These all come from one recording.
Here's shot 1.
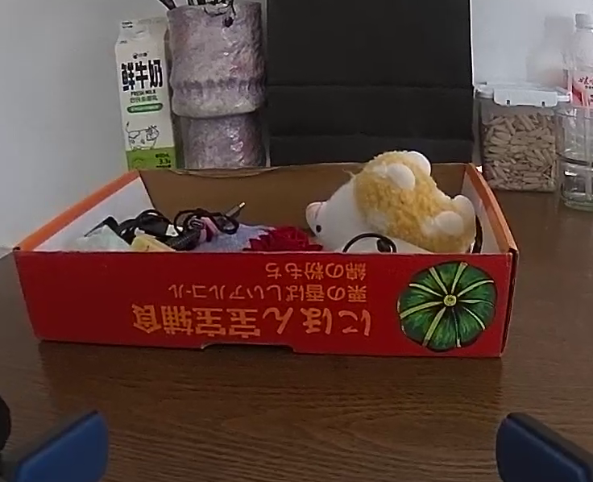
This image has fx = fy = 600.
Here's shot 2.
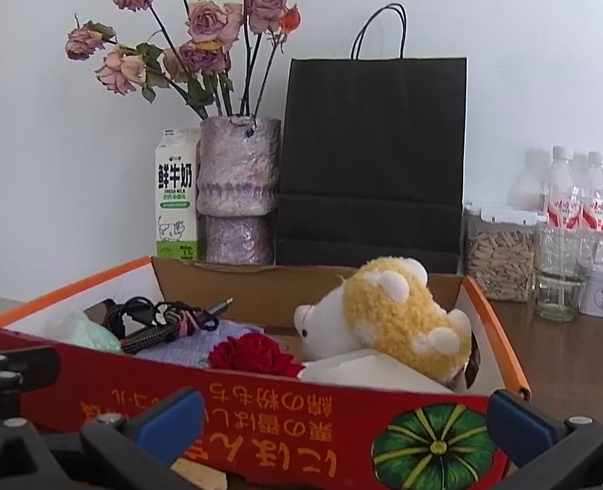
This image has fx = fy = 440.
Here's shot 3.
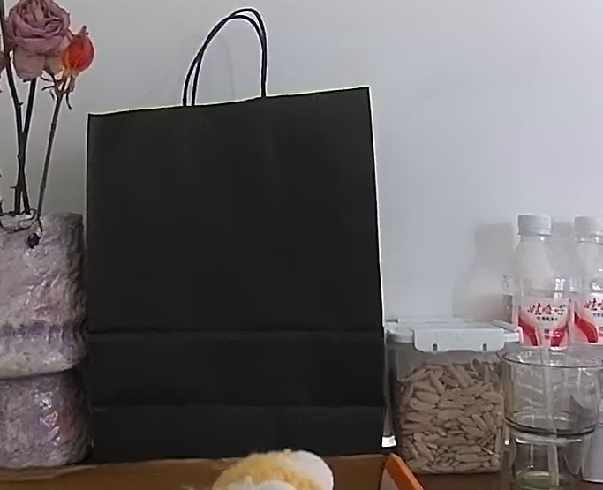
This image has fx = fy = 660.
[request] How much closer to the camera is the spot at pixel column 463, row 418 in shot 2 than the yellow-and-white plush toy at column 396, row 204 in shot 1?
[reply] 10.4 in
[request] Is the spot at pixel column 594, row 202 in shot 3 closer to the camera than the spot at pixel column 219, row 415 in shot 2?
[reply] no
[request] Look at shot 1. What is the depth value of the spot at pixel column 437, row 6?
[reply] roughly 25.6 in
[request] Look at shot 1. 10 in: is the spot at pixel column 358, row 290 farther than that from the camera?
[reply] yes
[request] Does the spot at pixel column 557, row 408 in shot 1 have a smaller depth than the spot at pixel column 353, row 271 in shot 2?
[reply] yes
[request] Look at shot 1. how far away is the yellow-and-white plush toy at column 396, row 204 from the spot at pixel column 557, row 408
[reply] roughly 7.5 in
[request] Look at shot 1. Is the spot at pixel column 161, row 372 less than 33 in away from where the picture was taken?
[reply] yes
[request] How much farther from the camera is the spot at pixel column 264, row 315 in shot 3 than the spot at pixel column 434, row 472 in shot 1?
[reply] 10.9 in
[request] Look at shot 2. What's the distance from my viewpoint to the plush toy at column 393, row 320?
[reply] roughly 11.1 in
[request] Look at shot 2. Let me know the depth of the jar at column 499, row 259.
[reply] roughly 21.2 in
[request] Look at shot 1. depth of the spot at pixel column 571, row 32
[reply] roughly 28.2 in
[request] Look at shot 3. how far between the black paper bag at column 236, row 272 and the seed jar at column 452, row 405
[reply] roughly 8.4 in
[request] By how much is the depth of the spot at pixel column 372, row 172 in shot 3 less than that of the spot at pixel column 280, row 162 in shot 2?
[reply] 3.3 in
